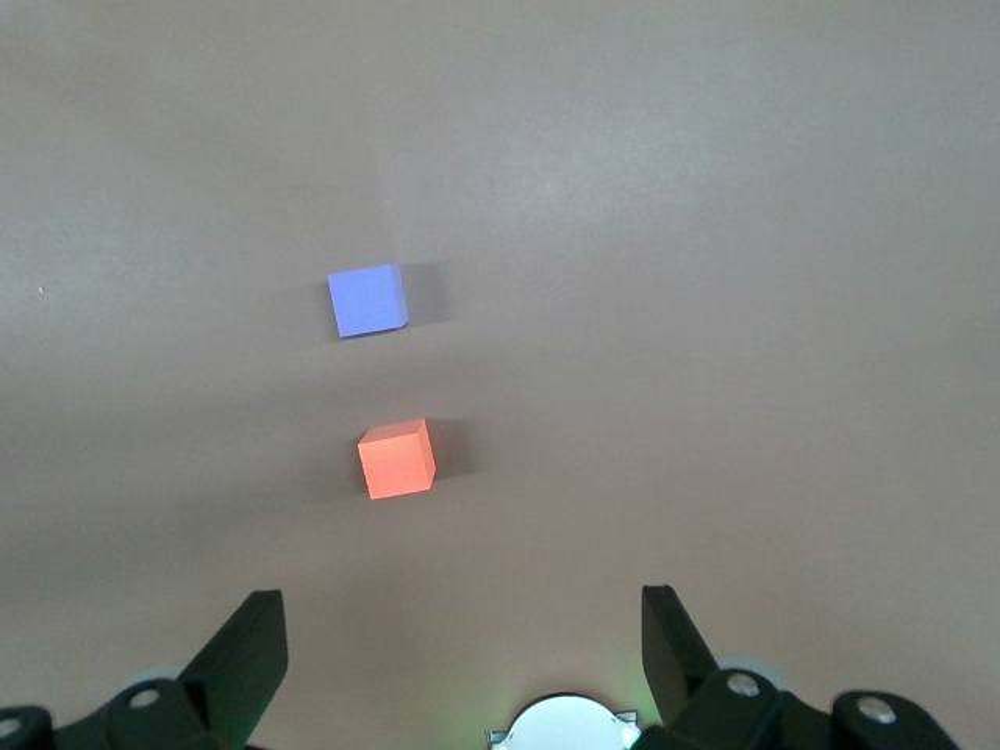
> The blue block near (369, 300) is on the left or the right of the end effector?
left
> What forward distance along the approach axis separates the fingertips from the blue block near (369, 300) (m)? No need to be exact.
approx. 0.42 m
